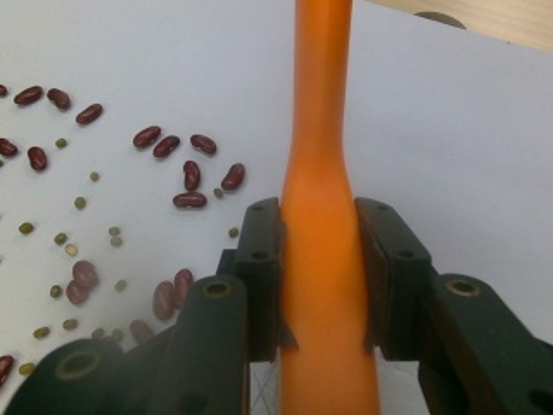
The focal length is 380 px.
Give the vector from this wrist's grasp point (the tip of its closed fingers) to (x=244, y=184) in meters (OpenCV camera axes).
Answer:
(-0.027, -0.018, 0.076)

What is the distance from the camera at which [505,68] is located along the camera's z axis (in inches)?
8.93

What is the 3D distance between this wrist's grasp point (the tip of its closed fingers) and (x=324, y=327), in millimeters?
39

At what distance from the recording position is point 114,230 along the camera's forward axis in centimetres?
17.5

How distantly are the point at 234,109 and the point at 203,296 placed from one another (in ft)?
0.528

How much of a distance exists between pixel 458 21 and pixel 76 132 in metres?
0.278

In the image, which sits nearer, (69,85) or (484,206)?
(484,206)

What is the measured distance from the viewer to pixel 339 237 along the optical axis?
0.283 ft

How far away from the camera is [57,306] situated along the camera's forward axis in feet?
0.525

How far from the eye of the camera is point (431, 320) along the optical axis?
0.068 m

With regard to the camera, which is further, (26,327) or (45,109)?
(45,109)

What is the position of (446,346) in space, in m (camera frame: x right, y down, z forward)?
(0.028, 0.023, 0.060)

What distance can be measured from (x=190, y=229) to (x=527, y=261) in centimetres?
15.5

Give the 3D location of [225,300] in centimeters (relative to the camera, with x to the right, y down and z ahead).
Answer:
(-0.9, 1.7, 6.7)

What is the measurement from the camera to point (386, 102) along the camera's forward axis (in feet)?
0.703

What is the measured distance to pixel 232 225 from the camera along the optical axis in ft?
0.582

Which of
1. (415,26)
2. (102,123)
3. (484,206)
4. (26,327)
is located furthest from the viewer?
(415,26)

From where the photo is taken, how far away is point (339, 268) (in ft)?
0.276

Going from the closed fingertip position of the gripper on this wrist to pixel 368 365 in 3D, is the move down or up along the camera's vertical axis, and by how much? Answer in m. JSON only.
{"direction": "down", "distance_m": 0.026}

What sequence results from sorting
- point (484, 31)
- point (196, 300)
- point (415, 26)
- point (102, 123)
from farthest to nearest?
1. point (484, 31)
2. point (415, 26)
3. point (102, 123)
4. point (196, 300)

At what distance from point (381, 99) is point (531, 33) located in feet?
0.516

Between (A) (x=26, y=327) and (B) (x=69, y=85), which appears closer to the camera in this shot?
(A) (x=26, y=327)

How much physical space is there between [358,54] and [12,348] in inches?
9.23

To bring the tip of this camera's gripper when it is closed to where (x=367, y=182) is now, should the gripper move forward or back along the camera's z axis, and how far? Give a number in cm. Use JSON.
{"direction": "forward", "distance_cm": 7.7}

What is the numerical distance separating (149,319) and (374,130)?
14.6cm

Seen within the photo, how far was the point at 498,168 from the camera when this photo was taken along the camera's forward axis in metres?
0.192

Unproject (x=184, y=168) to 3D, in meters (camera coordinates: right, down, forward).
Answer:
(-0.046, -0.020, 0.190)
